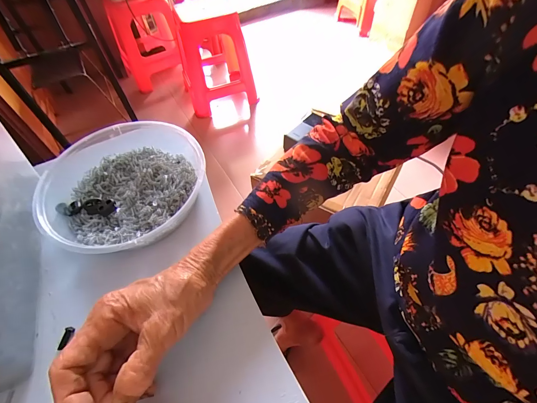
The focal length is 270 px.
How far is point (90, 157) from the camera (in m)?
0.317
